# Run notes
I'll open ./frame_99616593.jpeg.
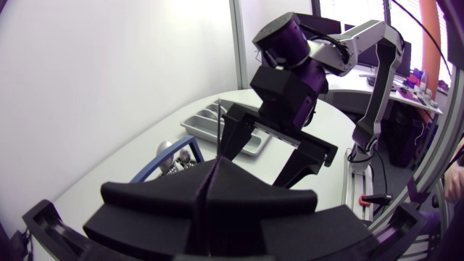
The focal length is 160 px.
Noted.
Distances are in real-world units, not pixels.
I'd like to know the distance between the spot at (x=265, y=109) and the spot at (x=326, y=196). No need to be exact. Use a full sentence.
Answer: The distance from the spot at (x=265, y=109) to the spot at (x=326, y=196) is 363 millimetres.
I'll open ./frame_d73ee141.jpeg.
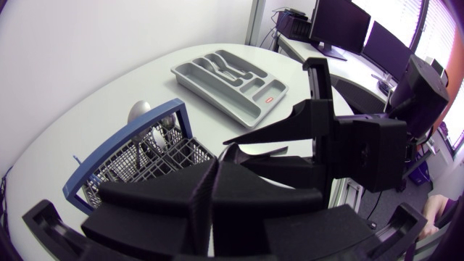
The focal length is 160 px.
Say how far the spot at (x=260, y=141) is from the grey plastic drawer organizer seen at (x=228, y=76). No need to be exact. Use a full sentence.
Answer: From the spot at (x=260, y=141) to the grey plastic drawer organizer seen at (x=228, y=76) it is 512 millimetres.
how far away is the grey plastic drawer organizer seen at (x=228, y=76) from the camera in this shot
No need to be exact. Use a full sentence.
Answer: Seen from the camera, the grey plastic drawer organizer seen at (x=228, y=76) lies at a depth of 608 millimetres.
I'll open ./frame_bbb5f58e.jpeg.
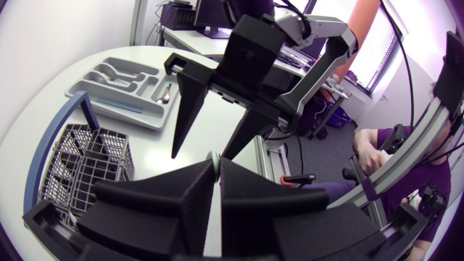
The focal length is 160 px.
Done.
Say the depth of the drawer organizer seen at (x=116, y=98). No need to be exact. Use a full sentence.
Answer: The distance from the camera to the drawer organizer seen at (x=116, y=98) is 428 millimetres.
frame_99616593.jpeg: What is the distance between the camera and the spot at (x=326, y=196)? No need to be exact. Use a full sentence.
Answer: The camera sees the spot at (x=326, y=196) at a depth of 354 millimetres.
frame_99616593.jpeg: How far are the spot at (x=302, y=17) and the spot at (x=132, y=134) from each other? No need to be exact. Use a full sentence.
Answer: In the real scene, the spot at (x=302, y=17) and the spot at (x=132, y=134) are separated by 1455 millimetres, point to point.
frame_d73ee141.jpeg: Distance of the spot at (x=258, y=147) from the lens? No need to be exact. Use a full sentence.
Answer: The distance from the camera to the spot at (x=258, y=147) is 429 millimetres.
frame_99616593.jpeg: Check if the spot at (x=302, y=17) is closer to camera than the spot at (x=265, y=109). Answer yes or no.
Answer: no
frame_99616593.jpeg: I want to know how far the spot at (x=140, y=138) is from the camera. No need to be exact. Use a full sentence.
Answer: The spot at (x=140, y=138) is at a depth of 729 millimetres.
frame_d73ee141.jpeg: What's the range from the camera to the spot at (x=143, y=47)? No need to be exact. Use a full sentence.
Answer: In camera coordinates, the spot at (x=143, y=47) has a depth of 636 millimetres.
